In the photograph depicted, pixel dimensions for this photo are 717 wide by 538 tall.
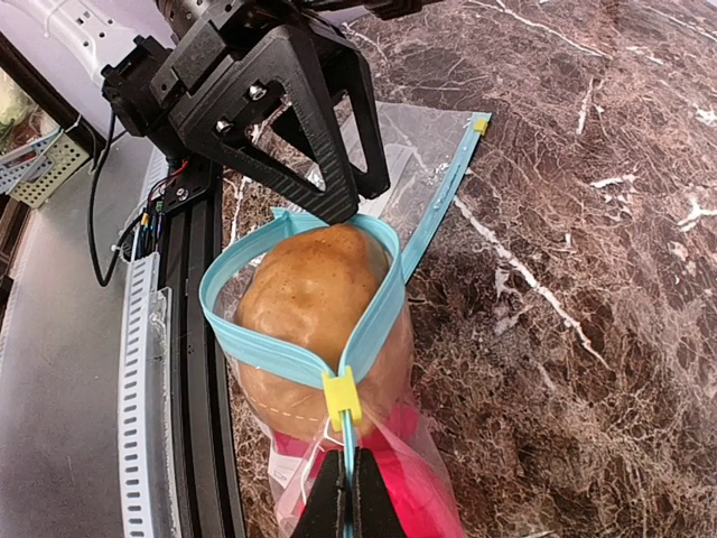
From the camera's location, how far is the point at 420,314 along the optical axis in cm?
23.9

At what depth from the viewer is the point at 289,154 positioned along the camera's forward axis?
0.366 metres

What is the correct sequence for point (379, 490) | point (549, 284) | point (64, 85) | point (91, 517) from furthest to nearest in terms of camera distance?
point (64, 85) > point (91, 517) > point (549, 284) > point (379, 490)

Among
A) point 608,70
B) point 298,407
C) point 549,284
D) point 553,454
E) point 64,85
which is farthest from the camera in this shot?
point 64,85

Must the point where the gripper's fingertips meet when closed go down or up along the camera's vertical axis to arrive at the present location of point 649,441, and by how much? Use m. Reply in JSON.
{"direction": "down", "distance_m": 0.042}

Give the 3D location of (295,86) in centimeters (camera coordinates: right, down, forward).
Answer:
(-1.9, -6.7, 12.9)

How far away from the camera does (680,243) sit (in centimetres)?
18.9

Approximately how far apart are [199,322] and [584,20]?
1.695ft

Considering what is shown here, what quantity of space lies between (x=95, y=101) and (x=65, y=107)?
5.7 cm

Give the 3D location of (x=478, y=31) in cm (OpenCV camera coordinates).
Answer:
(15.0, -27.3, 36.5)

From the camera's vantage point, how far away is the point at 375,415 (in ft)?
0.364

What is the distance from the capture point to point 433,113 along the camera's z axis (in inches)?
12.63

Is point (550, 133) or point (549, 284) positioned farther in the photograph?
point (550, 133)

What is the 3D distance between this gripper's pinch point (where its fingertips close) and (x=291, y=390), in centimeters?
2.8

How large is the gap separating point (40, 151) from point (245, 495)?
0.691 metres

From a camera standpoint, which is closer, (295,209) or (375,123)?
(375,123)

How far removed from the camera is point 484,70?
1.079ft

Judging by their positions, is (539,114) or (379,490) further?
(539,114)

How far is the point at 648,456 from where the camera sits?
14.7cm

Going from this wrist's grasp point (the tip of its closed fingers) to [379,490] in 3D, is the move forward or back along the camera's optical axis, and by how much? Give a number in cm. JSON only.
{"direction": "back", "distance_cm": 2.2}

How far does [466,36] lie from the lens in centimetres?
36.7

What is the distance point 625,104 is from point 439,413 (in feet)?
0.978

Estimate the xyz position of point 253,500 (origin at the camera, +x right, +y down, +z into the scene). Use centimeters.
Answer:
(-6.1, 14.9, 21.4)

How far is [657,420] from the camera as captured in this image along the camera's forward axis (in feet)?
0.504

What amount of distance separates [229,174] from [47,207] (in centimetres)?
50.8

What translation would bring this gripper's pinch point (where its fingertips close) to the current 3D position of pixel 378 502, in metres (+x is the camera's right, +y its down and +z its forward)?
(0.006, -0.005, -0.026)

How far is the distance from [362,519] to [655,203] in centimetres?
27.6
